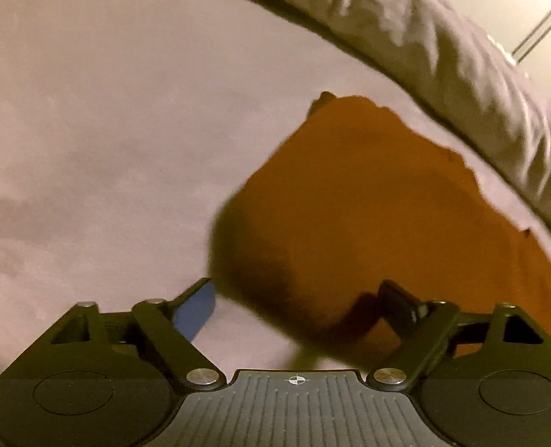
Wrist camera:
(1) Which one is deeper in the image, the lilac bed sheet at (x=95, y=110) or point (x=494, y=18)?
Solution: point (x=494, y=18)
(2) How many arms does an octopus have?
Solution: An octopus has eight arms.
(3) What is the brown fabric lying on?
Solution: A pale greyish-lilac fabric surface
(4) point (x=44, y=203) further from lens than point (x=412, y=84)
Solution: no
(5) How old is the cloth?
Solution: Can't tell from the photo
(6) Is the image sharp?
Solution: No, it's rather soft and blurry
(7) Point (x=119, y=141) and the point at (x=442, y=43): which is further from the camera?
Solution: the point at (x=442, y=43)
